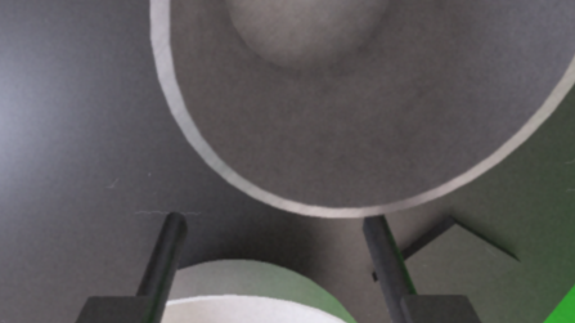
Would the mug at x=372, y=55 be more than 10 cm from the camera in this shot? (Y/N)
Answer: Y
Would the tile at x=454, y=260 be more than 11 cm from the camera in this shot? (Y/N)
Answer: Y
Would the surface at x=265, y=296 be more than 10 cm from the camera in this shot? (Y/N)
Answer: Y
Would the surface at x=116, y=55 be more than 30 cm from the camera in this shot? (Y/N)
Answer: N
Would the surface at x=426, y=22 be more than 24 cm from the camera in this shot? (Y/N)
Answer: N
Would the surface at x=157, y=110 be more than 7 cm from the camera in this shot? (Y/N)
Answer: Y
